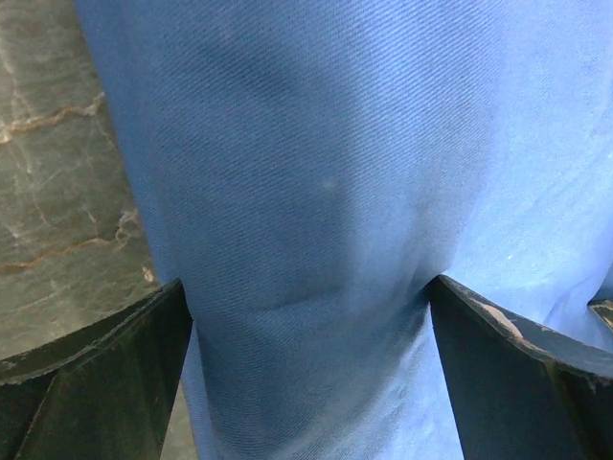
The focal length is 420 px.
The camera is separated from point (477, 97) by 11.3 cm.
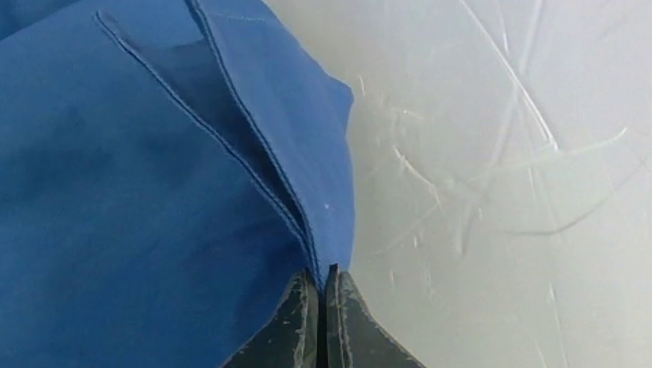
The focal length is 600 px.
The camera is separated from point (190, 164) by 26.8 cm.
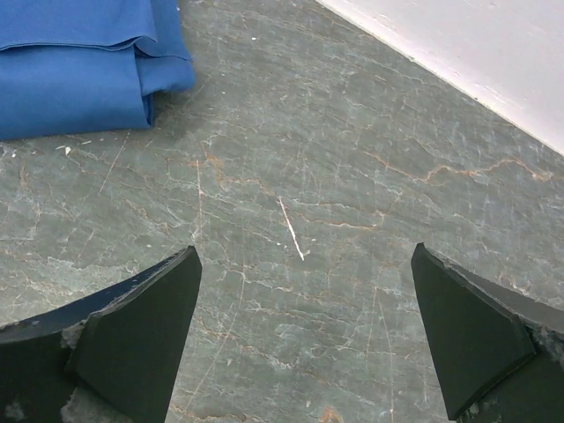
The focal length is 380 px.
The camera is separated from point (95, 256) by 32.9 cm.
